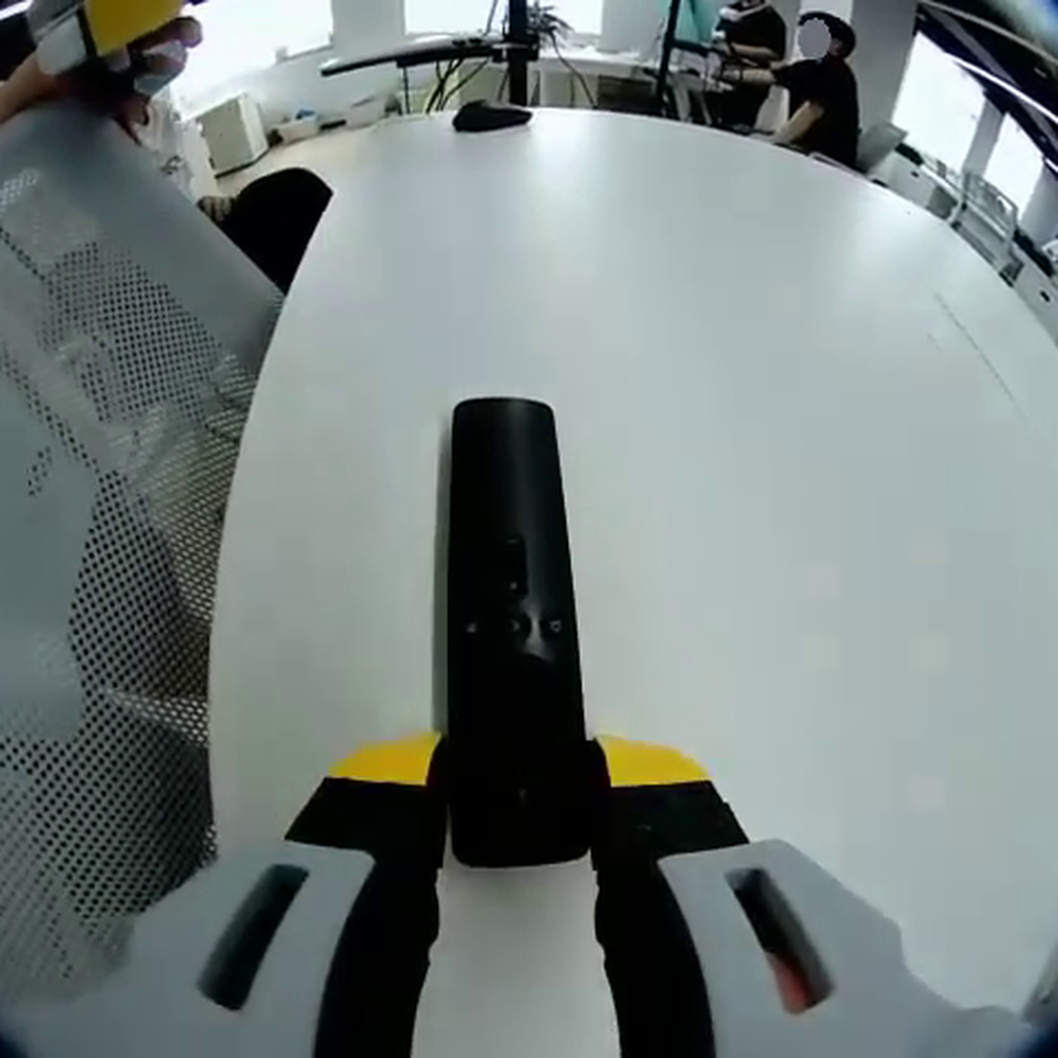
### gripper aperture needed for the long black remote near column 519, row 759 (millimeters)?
35 millimeters.

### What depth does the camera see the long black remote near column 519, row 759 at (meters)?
0.105 meters.

